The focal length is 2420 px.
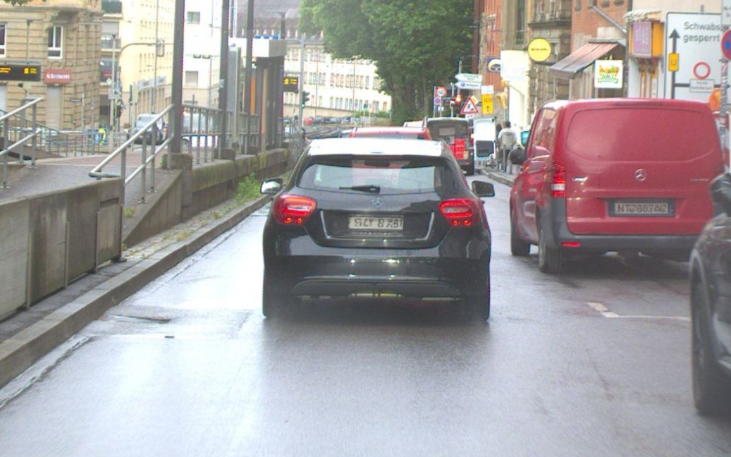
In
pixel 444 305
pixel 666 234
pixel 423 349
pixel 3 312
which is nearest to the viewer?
pixel 3 312

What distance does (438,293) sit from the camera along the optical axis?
17.7 m

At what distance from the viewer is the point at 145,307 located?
1949cm

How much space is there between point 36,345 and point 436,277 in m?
3.65

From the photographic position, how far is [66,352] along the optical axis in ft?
51.2

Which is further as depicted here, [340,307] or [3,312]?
[340,307]

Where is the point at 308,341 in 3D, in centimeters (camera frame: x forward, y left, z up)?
(1775, 42, -83)

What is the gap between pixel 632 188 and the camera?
24.4 m

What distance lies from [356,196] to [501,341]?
4.98 feet

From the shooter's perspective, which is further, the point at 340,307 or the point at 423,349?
the point at 340,307

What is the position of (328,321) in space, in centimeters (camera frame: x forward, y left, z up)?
(1793, 28, -68)

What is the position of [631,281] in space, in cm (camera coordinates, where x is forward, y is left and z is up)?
(2410, -266, -53)

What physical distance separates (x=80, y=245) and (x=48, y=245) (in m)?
1.82

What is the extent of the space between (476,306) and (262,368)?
287 centimetres

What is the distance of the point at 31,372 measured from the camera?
14.2m

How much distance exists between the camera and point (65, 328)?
1627 centimetres

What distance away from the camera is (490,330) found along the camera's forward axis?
59.3 ft

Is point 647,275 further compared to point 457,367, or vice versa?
point 647,275

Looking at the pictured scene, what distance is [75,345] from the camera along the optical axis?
53.0 feet

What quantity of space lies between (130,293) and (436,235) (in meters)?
3.14

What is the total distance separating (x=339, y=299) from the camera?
58.7 ft

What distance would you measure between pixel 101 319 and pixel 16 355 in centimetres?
312

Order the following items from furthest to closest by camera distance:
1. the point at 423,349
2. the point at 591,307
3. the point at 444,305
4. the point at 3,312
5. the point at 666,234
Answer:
the point at 666,234
the point at 591,307
the point at 444,305
the point at 423,349
the point at 3,312
